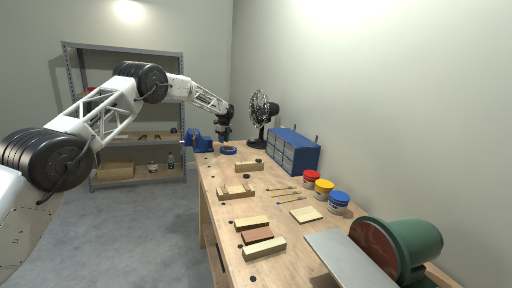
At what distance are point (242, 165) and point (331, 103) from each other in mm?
554

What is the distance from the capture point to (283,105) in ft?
5.22

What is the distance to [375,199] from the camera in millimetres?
903

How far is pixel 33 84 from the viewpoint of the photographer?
2.25 meters

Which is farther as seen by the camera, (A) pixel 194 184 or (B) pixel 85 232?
(A) pixel 194 184

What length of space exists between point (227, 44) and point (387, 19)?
7.394ft

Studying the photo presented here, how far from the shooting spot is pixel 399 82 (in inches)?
30.96

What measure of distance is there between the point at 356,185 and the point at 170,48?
8.128ft

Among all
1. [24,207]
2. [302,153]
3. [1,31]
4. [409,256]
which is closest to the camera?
[24,207]

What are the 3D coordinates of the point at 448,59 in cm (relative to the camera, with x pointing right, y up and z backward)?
(55.6, 24.4, -64.7)

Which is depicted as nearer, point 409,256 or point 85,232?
point 409,256

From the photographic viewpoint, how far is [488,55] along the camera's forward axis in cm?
56.6

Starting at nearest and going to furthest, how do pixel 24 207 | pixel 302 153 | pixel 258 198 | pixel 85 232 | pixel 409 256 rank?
pixel 24 207 → pixel 409 256 → pixel 258 198 → pixel 302 153 → pixel 85 232

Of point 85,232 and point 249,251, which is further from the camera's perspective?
point 85,232

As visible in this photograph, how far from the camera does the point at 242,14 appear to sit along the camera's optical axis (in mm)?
2333

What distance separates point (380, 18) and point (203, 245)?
1832 millimetres

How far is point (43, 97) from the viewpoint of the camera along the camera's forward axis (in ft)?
7.58

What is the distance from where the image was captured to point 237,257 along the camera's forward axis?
67.1 centimetres

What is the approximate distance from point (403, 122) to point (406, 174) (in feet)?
0.59

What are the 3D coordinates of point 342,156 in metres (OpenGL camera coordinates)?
(0.412, -0.060, -1.066)

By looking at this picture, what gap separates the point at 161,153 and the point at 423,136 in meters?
2.83

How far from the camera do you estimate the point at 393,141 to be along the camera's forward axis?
0.82 metres

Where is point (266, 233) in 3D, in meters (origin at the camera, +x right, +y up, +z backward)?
(0.035, -0.300, -0.749)
